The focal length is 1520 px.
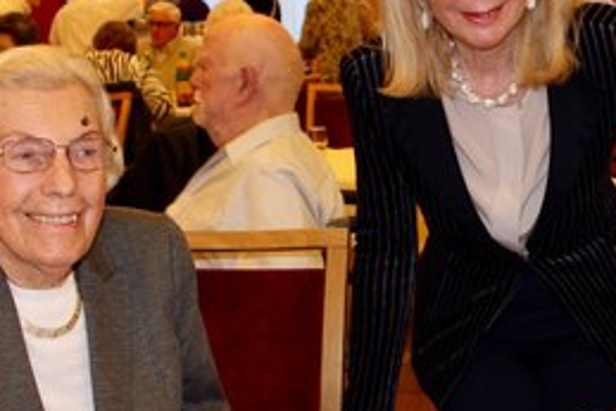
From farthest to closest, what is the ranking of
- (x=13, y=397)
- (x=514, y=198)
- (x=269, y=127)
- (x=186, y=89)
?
(x=186, y=89), (x=269, y=127), (x=514, y=198), (x=13, y=397)

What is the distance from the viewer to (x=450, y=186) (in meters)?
2.30

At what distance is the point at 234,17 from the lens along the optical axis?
355 cm

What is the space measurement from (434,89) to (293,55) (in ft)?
3.92

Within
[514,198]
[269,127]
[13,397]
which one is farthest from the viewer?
[269,127]

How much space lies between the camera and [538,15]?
2297 millimetres

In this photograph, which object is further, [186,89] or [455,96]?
[186,89]

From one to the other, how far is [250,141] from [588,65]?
3.47 feet

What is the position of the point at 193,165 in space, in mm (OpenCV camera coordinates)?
(-334, -119, 4506)

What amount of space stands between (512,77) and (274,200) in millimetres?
896

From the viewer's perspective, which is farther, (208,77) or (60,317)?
(208,77)

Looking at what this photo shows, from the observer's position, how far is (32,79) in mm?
2003

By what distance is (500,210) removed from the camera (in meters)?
2.33

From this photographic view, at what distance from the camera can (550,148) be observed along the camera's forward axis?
2307 millimetres

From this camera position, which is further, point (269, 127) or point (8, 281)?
point (269, 127)

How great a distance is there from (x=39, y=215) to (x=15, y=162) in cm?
8

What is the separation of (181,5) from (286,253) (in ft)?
30.8

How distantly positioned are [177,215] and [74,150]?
129 cm

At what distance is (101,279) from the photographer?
2039mm

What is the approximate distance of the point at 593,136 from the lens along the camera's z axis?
7.60ft

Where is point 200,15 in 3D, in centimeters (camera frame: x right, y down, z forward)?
(-83, -148, 1191)

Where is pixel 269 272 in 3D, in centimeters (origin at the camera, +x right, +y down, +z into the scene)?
(-6, 11, 248)

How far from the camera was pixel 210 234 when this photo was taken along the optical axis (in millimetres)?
2450
